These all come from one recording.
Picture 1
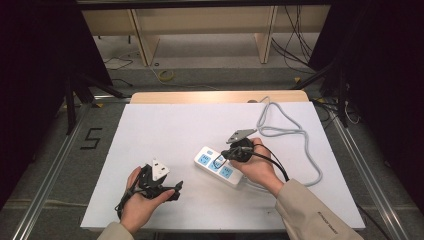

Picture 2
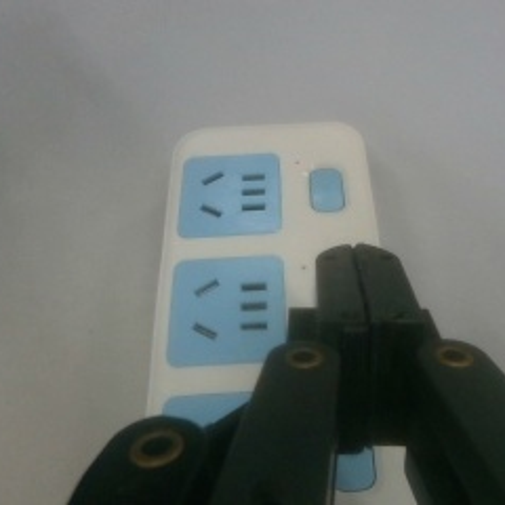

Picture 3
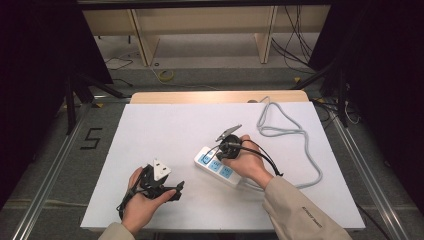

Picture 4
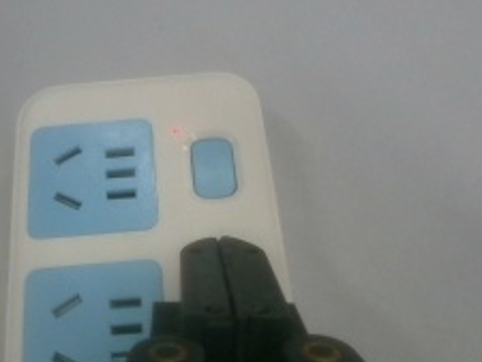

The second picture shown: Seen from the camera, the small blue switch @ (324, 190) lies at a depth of six inches.
